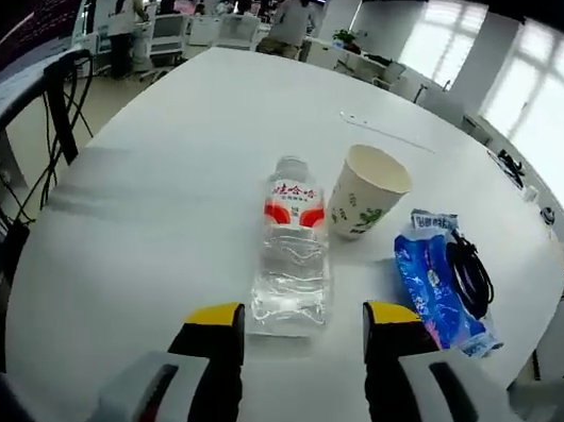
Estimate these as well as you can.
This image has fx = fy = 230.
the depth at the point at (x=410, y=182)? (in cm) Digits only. 18.7
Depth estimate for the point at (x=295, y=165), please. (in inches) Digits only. 8.7
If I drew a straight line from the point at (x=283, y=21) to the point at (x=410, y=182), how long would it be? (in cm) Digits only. 278.6
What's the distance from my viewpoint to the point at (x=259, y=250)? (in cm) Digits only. 20.0
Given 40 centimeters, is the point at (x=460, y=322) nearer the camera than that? yes
